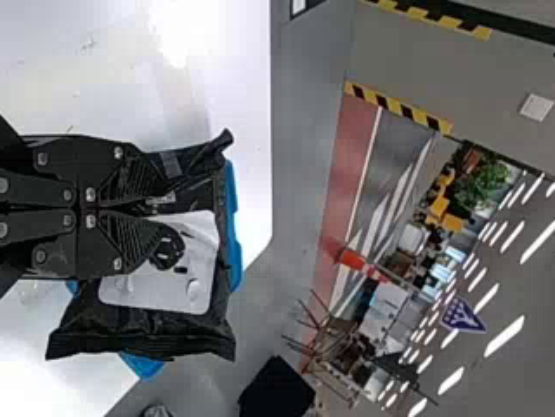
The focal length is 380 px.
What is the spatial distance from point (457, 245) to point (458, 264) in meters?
0.584

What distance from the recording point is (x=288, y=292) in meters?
4.140

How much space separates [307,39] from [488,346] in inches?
206.18

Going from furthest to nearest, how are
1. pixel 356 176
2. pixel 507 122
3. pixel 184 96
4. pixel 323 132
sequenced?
1. pixel 356 176
2. pixel 323 132
3. pixel 507 122
4. pixel 184 96

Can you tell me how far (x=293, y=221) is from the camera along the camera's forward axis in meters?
3.216

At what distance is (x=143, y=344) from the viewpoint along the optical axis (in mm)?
378

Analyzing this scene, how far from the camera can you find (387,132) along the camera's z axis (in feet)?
13.596

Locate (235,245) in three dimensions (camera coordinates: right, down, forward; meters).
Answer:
(-0.071, 0.062, 0.631)

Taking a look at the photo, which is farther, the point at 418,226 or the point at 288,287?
the point at 418,226

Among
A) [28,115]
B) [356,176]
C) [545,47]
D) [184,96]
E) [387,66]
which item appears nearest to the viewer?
[28,115]

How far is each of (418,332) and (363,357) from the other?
4.419 ft

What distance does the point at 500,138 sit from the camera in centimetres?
222.7

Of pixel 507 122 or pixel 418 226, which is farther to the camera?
pixel 418 226

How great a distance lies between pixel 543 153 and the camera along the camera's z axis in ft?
6.966

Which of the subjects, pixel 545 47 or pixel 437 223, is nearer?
pixel 545 47

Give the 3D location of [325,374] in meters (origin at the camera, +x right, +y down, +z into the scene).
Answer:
(0.870, 3.021, 6.812)

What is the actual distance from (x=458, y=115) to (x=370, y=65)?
655 millimetres

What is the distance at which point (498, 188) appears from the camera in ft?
32.181

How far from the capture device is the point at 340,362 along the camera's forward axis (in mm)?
7147

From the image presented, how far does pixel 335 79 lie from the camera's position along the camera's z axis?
257.7cm

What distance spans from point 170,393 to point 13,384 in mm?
2648

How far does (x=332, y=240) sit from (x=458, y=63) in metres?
2.663

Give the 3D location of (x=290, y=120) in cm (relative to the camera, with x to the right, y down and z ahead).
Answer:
(8.2, -54.7, 234.0)
